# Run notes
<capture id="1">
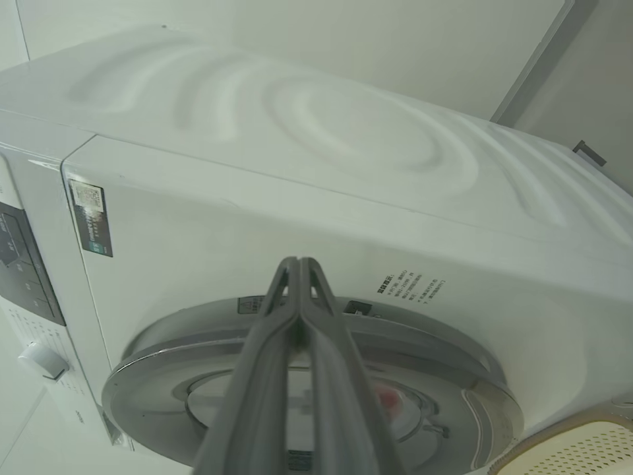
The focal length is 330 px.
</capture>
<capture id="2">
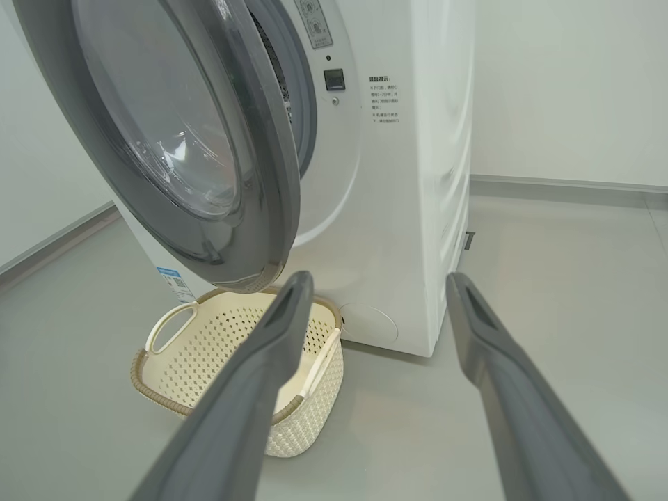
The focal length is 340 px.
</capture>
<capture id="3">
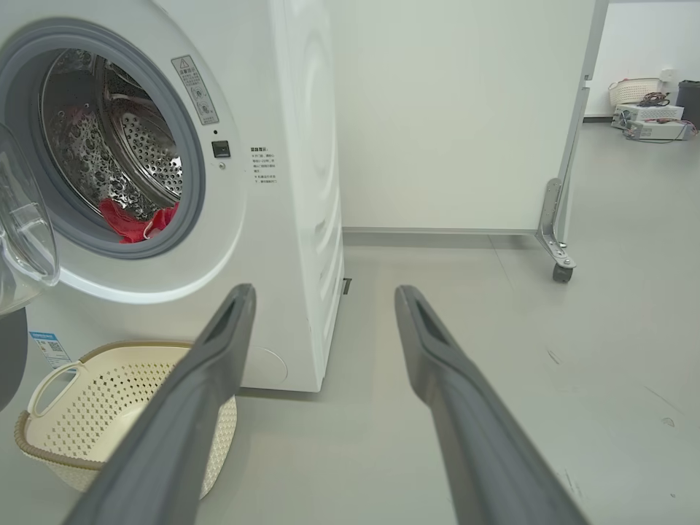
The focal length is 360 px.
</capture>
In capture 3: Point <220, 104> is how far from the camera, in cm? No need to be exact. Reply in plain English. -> It's about 43 centimetres away.
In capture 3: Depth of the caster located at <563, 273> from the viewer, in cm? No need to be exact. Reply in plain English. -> It's roughly 100 centimetres from the lens.
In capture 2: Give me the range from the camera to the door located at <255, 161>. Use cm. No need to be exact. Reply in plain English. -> Around 29 centimetres.
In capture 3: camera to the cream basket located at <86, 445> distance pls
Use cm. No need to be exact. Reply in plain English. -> It's roughly 53 centimetres from the lens.
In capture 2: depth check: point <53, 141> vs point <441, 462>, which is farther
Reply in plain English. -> Point <53, 141>.
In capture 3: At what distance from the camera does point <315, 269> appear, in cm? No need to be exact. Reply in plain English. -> It's roughly 58 centimetres from the lens.
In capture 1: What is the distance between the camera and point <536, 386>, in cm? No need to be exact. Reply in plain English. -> That's 33 centimetres.
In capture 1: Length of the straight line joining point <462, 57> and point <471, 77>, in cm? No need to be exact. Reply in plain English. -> Around 5 centimetres.
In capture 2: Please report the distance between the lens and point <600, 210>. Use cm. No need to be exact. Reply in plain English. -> 88 centimetres or so.
